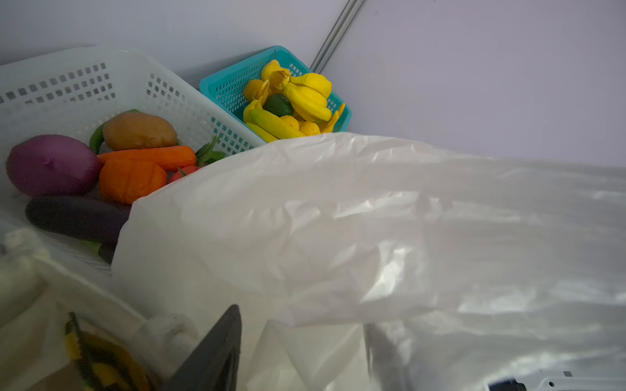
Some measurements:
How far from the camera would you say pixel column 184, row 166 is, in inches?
Pixel column 184, row 166 sits about 13.1 in away.
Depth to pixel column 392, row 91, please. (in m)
Its depth is about 0.633 m.
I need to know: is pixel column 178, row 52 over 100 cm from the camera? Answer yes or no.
no
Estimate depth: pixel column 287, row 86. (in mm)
Close to 480 mm.
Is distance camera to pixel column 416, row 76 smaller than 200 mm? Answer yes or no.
no
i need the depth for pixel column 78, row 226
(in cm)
23.6 cm or so.
